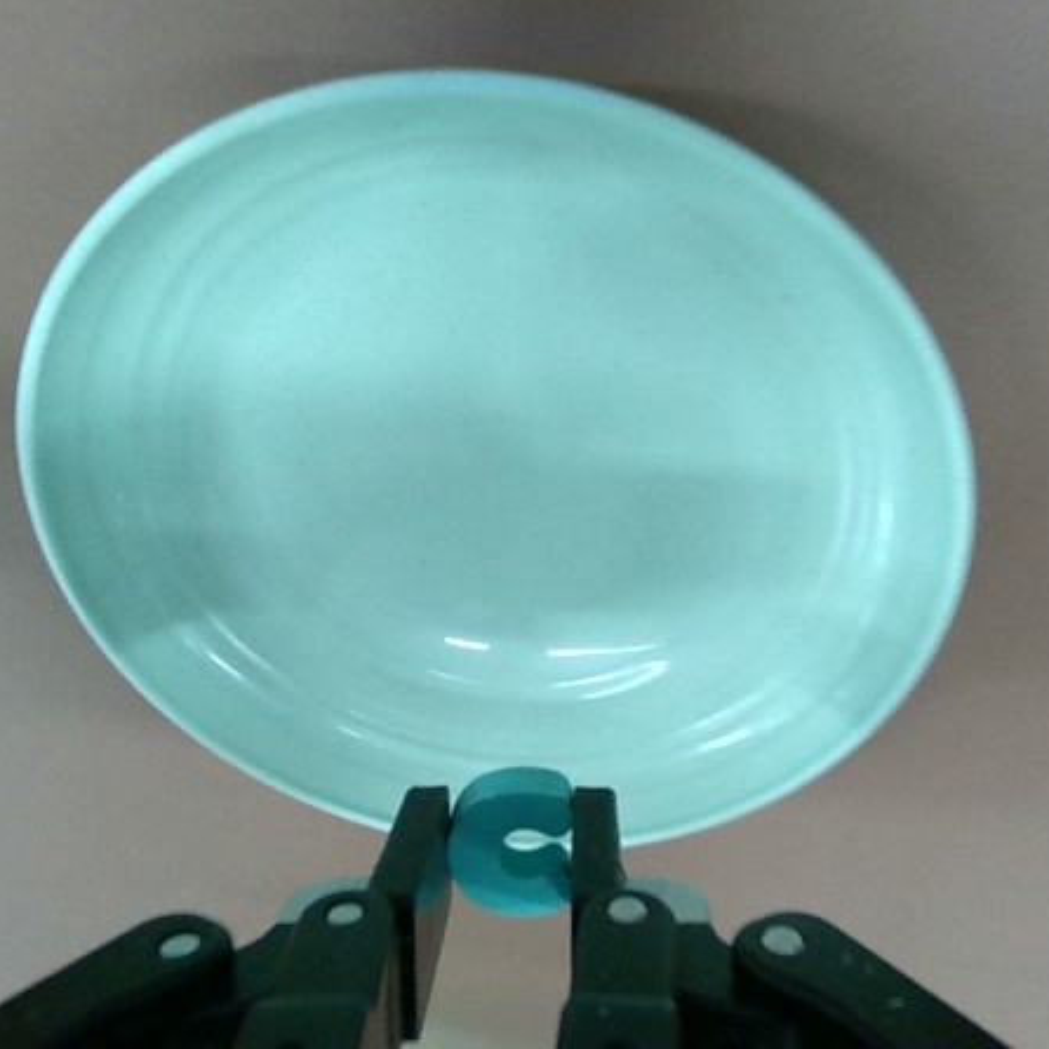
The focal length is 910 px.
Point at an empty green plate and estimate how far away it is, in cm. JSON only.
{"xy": [485, 438], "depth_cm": 20.6}
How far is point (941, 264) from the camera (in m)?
0.18
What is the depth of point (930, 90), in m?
0.16
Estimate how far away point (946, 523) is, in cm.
18.2
